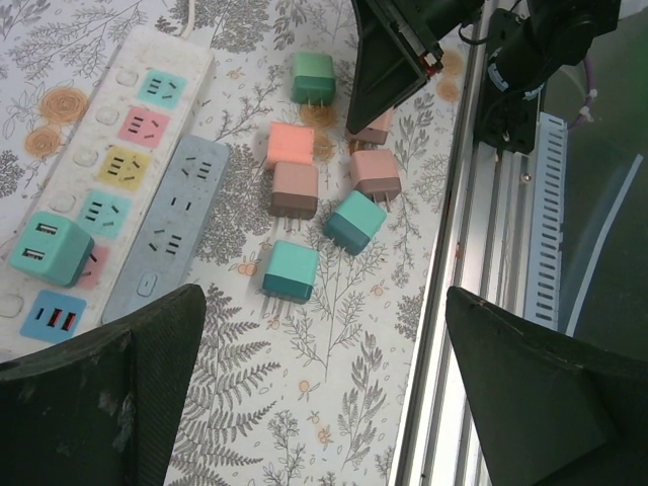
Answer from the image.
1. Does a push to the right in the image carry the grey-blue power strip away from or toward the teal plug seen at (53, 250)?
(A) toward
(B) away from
B
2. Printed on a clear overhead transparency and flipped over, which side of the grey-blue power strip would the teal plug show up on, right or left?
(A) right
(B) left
A
